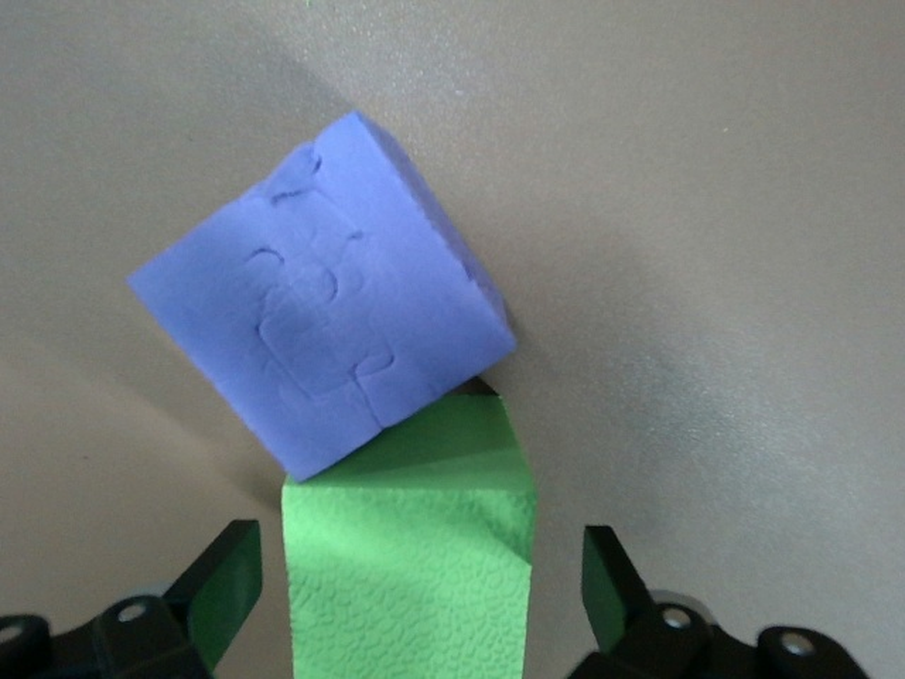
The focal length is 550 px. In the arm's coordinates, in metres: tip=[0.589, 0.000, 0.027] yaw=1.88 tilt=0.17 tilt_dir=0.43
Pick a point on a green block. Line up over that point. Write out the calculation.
Green block: at (412, 573)
Where the gripper would land: (422, 552)
Gap right in the image ≈ -0.001 m
Gap up in the image ≈ 0.013 m (measured parallel to the ground, though from here the point appears below the landing spot)
Image right, in the arm's axes = (cos(yaw), sin(yaw)) = (cos(1.88), sin(1.88)) = (-0.304, 0.953)
Image up, in the arm's axes = (-sin(yaw), cos(yaw)) = (-0.953, -0.304)
Move = gap right · image right + gap up · image up = -0.001 · (-0.304, 0.953) + 0.013 · (-0.953, -0.304) = (-0.012, -0.005) m
New position = tip + move = (0.589, 0.000) + (-0.012, -0.005) = (0.577, -0.005) m
Length of the move = √((-0.012)² + (-0.005)²) = 0.013 m
Lined up before moving (within 0.02 m)? 0.013 < 0.02, so yes
